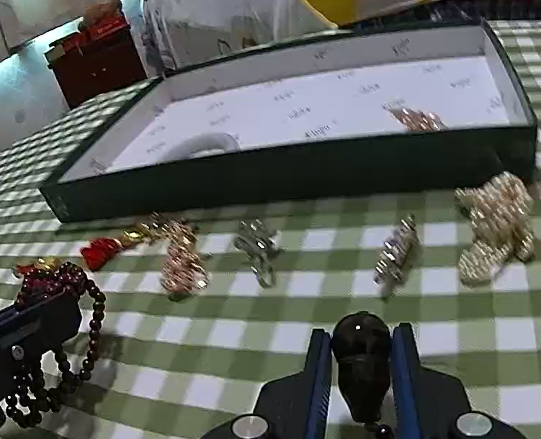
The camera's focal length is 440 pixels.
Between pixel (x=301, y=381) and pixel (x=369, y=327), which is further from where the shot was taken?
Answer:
That's pixel (x=369, y=327).
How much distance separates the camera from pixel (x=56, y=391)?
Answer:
Maybe 16.9 cm.
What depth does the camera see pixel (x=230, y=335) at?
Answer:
18.3 cm, roughly.
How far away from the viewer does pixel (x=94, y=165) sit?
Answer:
Roughly 36.3 cm from the viewpoint.
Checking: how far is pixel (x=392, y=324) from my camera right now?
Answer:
Approximately 15.9 cm.
